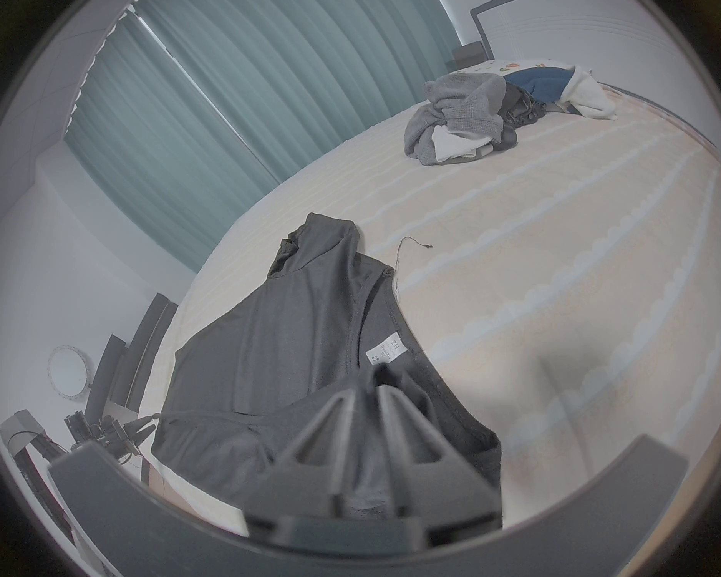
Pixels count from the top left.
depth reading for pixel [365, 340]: 18.1 cm
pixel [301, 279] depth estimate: 29.1 cm
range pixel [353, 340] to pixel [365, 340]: 1.2 cm
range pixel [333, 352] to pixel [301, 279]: 14.6 cm
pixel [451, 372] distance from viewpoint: 13.0 cm
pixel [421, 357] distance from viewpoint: 14.6 cm
